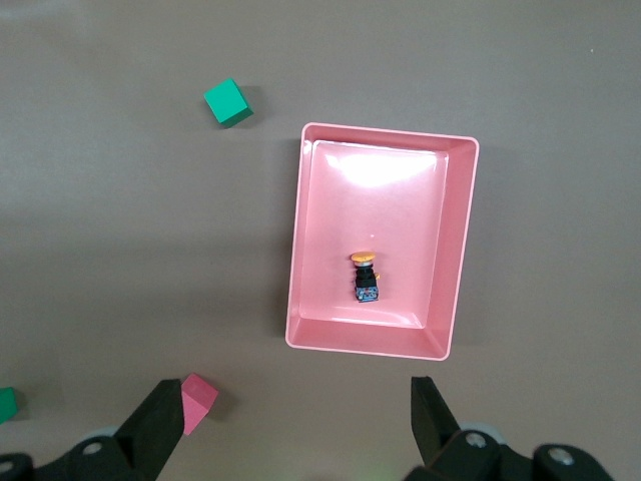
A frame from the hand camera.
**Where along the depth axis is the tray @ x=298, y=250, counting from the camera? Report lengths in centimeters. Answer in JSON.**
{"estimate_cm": 59.1}

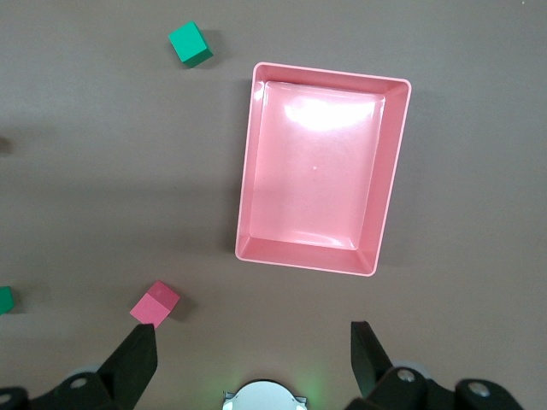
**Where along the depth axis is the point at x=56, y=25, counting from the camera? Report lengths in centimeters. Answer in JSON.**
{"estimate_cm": 59.0}

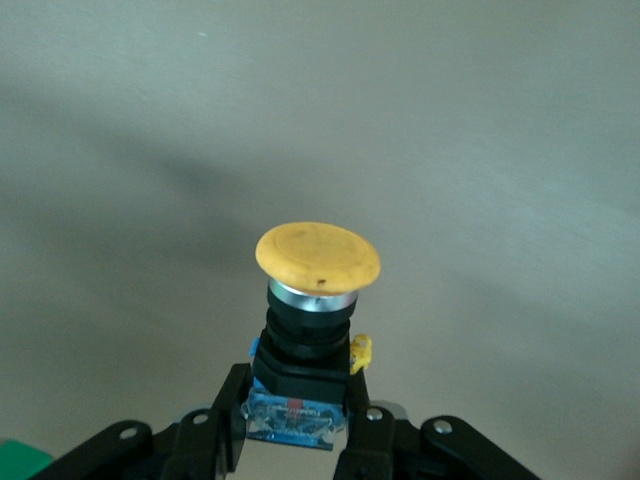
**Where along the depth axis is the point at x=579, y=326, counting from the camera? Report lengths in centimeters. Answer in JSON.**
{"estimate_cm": 30.7}

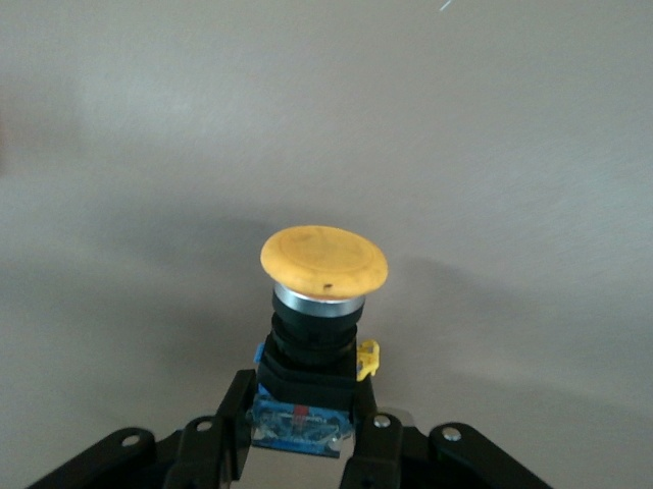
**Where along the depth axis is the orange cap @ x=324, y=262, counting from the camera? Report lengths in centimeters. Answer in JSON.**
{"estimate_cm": 12.4}

